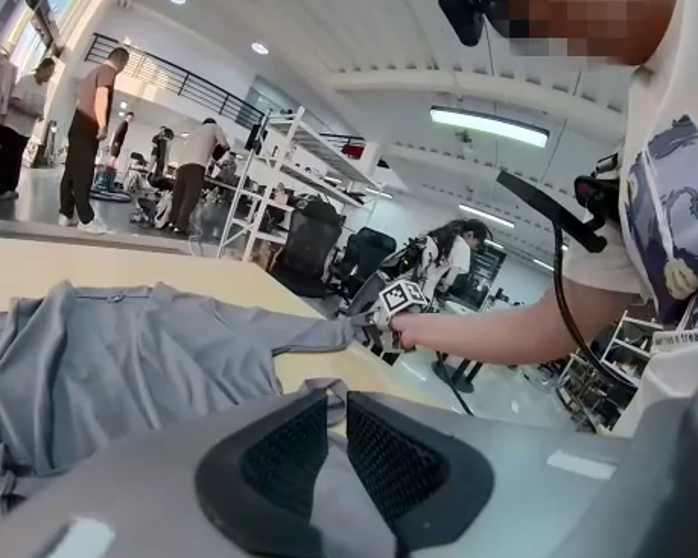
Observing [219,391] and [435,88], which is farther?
[435,88]

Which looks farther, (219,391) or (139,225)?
(139,225)

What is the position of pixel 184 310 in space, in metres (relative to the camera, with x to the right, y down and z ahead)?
(-0.347, 0.068, 0.417)

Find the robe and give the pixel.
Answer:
[110,359]

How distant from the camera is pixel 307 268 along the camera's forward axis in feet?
7.335

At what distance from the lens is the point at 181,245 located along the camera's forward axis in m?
2.133

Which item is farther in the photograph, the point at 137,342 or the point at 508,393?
the point at 508,393

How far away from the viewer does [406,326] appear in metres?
0.507

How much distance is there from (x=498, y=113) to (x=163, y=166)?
4.197 metres

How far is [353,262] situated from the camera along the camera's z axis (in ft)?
9.788

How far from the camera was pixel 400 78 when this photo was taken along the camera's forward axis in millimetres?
1951

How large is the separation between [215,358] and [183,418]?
0.441 ft

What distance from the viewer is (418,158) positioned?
3.779 meters

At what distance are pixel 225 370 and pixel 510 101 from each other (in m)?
2.616

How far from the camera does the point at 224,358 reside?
1.174 ft

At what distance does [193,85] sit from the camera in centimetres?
477.5

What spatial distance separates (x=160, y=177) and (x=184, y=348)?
3490mm

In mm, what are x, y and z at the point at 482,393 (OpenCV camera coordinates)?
(1626, 1361, 2411)
